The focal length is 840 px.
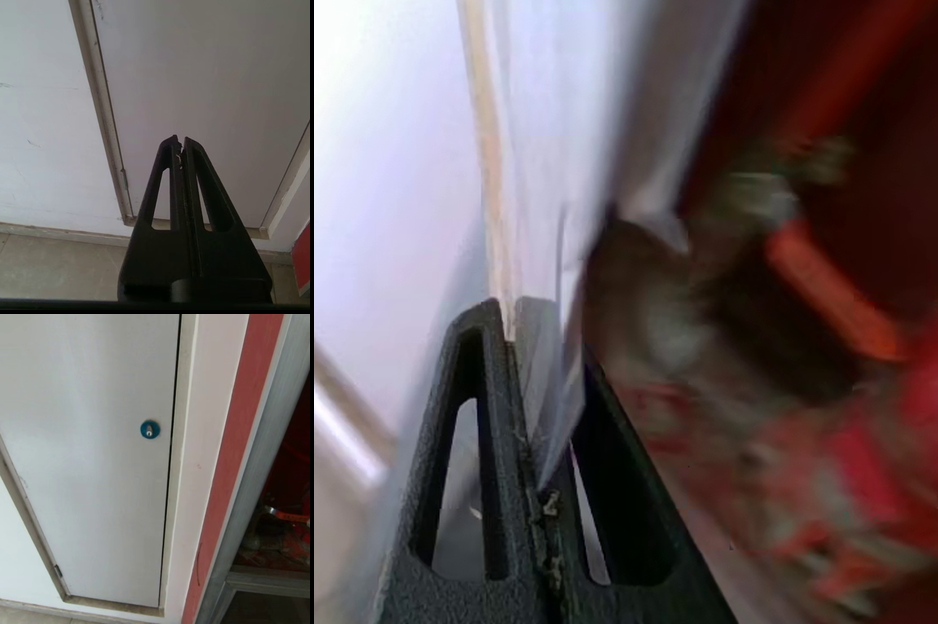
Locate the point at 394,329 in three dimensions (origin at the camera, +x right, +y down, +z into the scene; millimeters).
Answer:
(-281, 20, 995)

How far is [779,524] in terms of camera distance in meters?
0.47

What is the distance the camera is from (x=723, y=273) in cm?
46.1

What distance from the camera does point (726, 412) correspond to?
1.616ft

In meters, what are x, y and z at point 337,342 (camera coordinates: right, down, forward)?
(-0.402, 0.041, 1.128)

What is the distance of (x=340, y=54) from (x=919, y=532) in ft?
2.20

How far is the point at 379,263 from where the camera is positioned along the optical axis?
0.95m

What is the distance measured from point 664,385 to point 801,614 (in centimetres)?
14.2

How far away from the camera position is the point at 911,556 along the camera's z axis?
0.43 m

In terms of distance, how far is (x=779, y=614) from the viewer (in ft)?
1.49

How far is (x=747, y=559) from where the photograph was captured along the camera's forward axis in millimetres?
470

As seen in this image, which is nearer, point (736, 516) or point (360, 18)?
point (736, 516)

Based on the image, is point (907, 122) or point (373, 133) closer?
point (907, 122)

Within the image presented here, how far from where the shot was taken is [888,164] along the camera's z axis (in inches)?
17.76

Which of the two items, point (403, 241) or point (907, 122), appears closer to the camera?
point (907, 122)

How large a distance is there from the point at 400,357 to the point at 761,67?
0.72 meters

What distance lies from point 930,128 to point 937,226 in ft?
0.17

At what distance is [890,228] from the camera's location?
0.47 metres

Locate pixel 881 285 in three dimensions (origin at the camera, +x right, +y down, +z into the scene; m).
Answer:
(0.130, -0.013, 0.481)

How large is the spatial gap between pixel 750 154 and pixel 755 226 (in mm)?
33

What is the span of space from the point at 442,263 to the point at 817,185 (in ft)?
1.73
